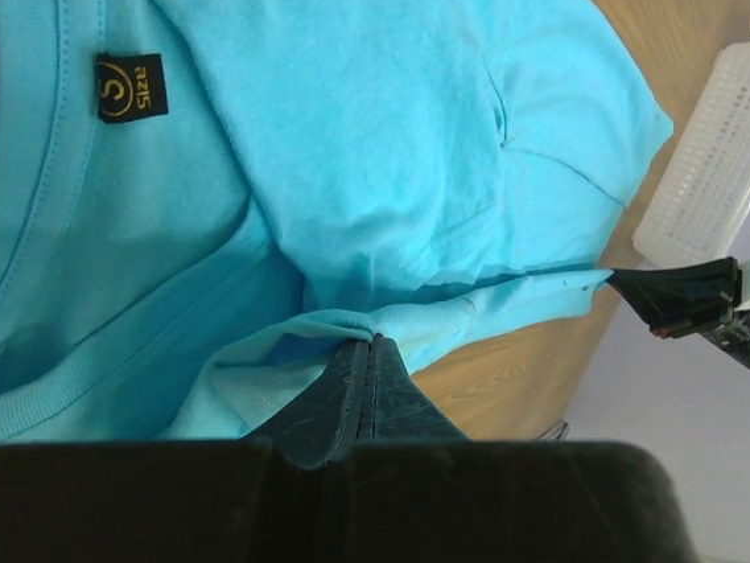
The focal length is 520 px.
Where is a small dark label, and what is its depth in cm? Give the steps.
Position in the image: (131, 81)
Endpoints: (130, 57), (133, 119)
Apparent size = √((133 - 130)² + (119 - 57)²) = 62 px
Actual size ≈ 1.5 cm
Depth = focal length · actual size / apparent size = 520 · 1.5 / 62 = 12.6 cm
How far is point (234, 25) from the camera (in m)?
0.142
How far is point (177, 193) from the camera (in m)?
0.158
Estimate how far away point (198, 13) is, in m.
0.134
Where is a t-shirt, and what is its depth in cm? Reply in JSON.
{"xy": [402, 151], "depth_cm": 22.0}
